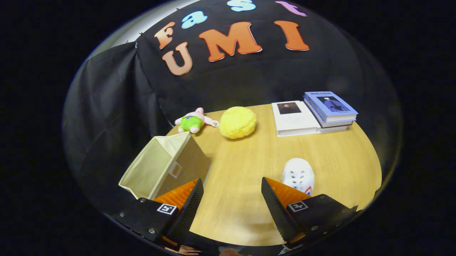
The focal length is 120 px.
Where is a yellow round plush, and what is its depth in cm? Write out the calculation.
Location: (238, 120)
Edges: (219, 122), (256, 122)
Apparent size = 256 − 219 = 37 px
Physical size ≈ 15.1 cm
Depth = focal length × physical size / apparent size = 120 × 15.1 / 37 = 49.0 cm
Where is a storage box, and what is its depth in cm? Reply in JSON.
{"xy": [171, 162], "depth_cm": 24.8}
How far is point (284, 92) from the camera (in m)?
0.705
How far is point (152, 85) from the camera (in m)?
0.901
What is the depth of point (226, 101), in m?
0.868
